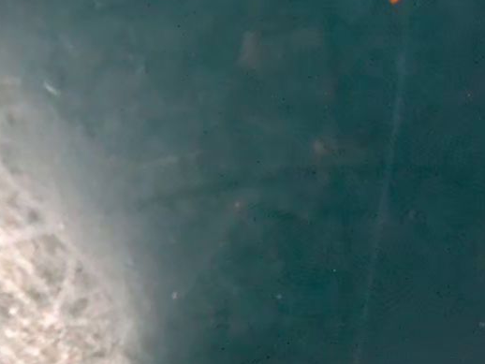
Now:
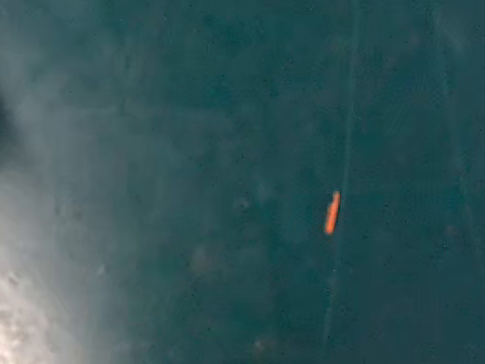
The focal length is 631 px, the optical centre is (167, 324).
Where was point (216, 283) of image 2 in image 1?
[268, 75]
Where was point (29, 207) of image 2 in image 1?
[61, 4]
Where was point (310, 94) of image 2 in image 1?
out of view
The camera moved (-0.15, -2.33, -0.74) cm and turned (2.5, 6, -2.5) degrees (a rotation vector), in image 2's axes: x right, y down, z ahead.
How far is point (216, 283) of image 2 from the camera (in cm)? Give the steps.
Match in image 1: (268, 75)
Lens distortion: small, but non-square pixels can throw off triangulation
Depth by eye ≈ 10.2 cm
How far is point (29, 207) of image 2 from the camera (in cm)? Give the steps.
Match in image 1: (61, 4)
Lens distortion: small, but non-square pixels can throw off triangulation
Depth by eye ≈ 9.9 cm
